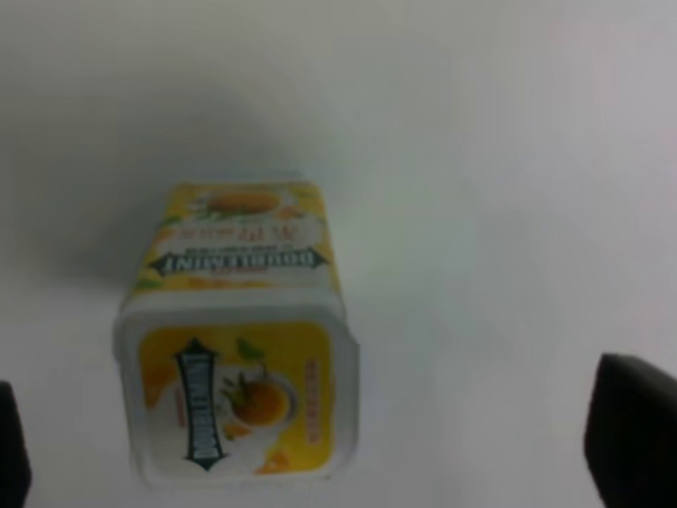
Query: What's the range from the camera to the point at (194, 309)?
Result: 123 millimeters
Query: Give a pixel on the small box, and its distance along the optical axis in millimeters.
Result: (238, 344), 125 millimeters
